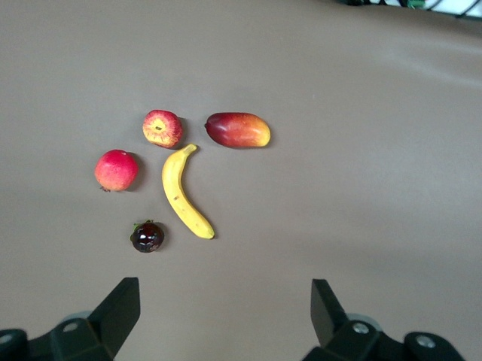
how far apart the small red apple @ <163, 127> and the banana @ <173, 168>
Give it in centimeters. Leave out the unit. 8.1
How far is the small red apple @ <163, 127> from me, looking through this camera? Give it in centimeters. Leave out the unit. 53.3
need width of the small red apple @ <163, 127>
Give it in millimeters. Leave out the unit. 70
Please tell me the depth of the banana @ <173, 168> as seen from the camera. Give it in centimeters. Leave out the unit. 56.3
